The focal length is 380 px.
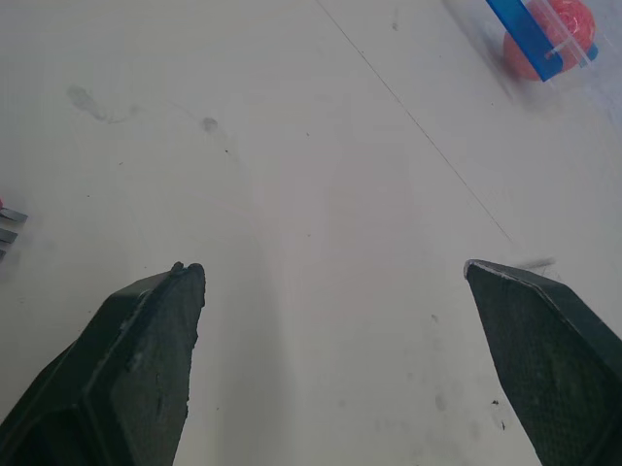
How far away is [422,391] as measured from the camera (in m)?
0.182

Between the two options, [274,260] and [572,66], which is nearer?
[274,260]

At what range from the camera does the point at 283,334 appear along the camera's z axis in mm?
159

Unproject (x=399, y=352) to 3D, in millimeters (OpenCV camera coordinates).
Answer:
(43, 59, 185)

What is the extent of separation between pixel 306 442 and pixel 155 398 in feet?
0.320

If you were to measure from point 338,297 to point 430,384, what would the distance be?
63mm

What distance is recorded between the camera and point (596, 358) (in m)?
0.057

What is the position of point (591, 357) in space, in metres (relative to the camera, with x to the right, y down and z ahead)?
(0.043, 0.019, 0.058)

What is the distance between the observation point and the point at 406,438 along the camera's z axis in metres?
0.169

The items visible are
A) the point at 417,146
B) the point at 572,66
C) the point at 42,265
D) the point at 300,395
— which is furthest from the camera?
the point at 572,66

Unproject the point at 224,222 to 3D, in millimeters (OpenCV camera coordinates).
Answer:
(-38, -4, 166)

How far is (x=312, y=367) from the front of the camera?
0.160 meters

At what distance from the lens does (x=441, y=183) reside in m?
0.263

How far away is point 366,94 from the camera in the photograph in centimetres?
26.2

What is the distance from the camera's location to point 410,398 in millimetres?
178

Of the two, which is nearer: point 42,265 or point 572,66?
point 42,265

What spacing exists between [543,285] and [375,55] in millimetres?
261

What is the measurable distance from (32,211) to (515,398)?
15.4 cm

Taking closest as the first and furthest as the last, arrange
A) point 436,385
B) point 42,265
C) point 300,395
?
1. point 42,265
2. point 300,395
3. point 436,385

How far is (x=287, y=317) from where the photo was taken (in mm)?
163

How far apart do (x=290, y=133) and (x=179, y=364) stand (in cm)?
15.3

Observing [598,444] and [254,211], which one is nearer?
[598,444]

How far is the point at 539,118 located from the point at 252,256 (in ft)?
1.250
